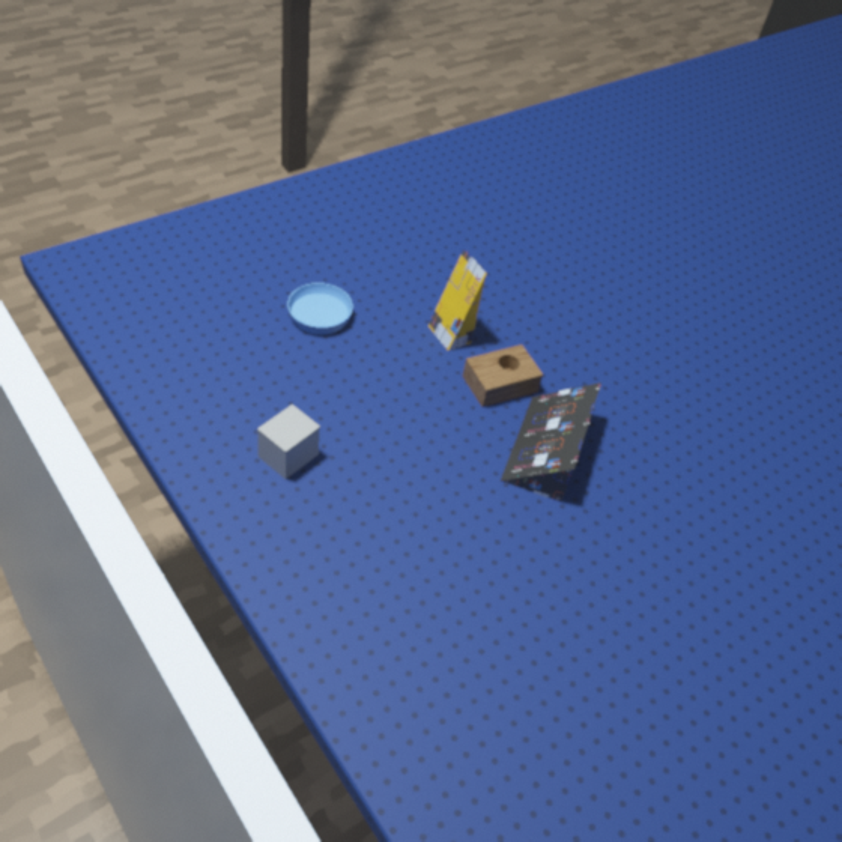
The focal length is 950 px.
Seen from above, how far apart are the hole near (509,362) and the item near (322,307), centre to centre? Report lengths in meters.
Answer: 0.233 m
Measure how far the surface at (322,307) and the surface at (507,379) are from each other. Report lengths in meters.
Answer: 0.244 m
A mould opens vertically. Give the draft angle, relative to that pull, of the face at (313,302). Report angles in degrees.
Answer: 89°
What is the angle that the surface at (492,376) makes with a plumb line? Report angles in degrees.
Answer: 90°
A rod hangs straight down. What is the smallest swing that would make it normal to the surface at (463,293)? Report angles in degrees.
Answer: 73°
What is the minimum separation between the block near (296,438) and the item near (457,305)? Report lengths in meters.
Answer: 0.220 m
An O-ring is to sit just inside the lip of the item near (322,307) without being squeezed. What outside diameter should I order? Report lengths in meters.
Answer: 0.073 m
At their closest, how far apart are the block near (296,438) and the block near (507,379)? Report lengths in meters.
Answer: 0.196 m
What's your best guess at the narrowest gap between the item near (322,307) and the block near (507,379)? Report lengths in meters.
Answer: 0.149 m
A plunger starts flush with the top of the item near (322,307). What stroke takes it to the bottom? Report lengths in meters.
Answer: 0.013 m
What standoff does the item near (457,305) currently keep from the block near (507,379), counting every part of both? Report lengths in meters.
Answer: 0.042 m
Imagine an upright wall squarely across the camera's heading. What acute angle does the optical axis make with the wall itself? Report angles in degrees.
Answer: 41°
